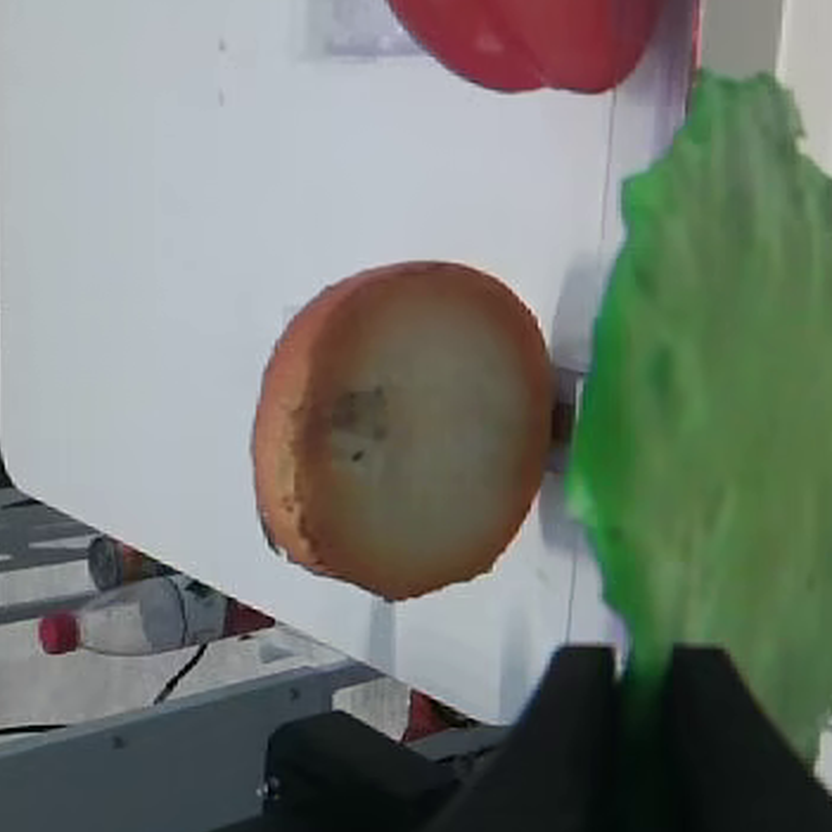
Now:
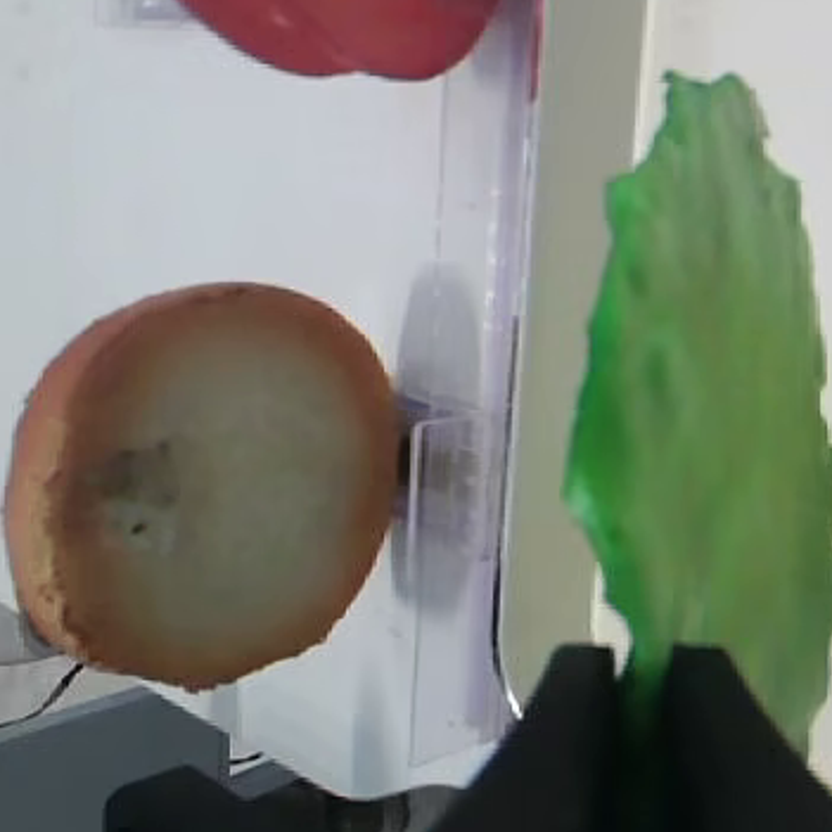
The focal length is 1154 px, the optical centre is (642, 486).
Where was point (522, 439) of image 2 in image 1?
hidden
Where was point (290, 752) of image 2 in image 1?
[441, 687]
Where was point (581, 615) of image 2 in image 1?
hidden
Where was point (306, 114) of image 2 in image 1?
[478, 130]
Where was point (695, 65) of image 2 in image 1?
[824, 78]
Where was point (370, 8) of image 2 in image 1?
[565, 31]
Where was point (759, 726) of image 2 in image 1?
on the gripper
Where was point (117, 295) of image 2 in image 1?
[298, 289]
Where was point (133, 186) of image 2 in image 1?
[318, 195]
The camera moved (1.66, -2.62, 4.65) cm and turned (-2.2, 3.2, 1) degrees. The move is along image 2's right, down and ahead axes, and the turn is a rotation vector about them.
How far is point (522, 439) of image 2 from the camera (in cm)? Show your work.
Match in image 1: hidden, so can't triangulate
Estimated depth ~ 25.3 cm
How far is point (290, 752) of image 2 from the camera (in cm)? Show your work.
Match in image 1: (441, 687)
Lens distortion: small
Corrected for the turn = (441, 687) rotated by (2.2, -3.2, -1) degrees = (378, 648)
Shift in y = 648 - 752 = -104 px
Pixels from centre = 648 - 486 = 162 px
Depth = (focal length * move down - pixels from centre * move ahead) / shift = (1154 * (-2.62) - 162 * 4.65) / (-104) = (-3023.48 - 753.3) / (-104) = -3776.78 / (-104) = 36.3 cm
